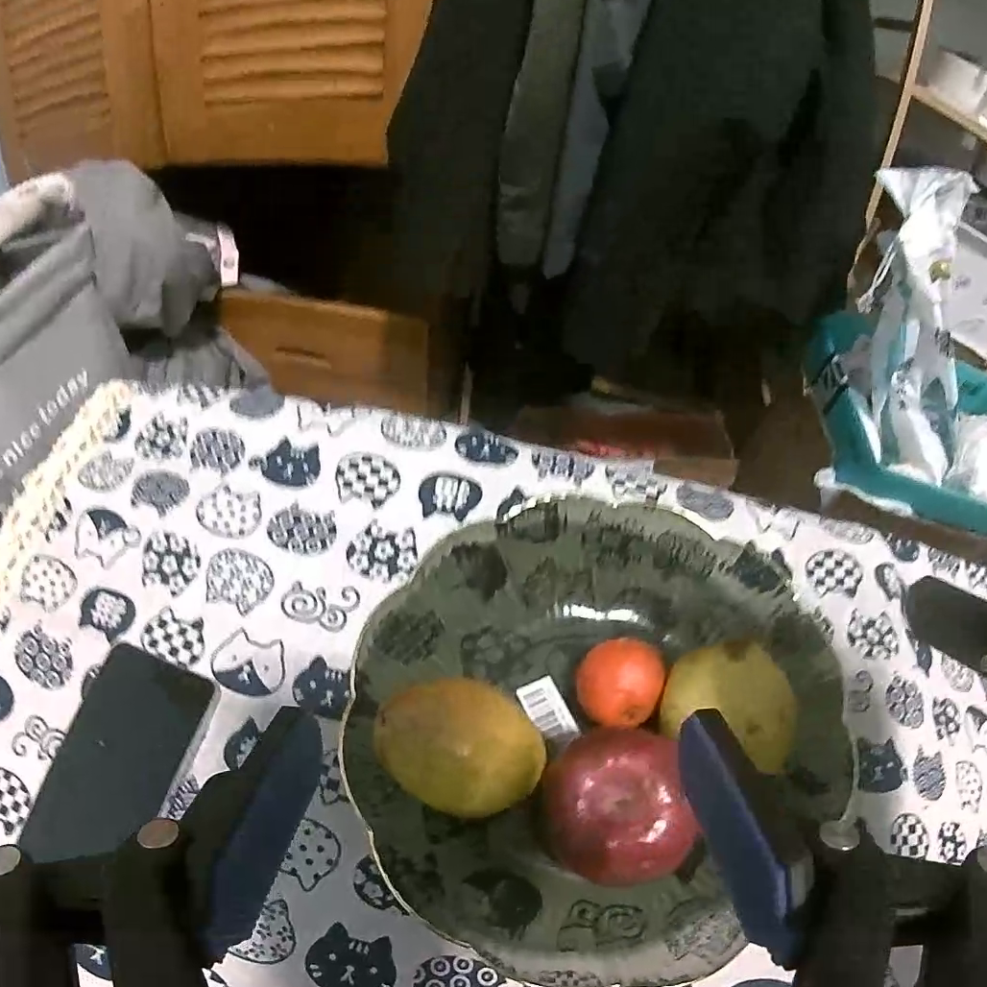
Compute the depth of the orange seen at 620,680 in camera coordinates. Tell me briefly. Approximately 26.8cm.
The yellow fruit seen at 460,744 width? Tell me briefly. Roughly 6.0cm.
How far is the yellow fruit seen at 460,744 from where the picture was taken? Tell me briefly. Its depth is about 22.5cm.
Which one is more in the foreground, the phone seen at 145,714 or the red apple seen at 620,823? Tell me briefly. Should be the red apple.
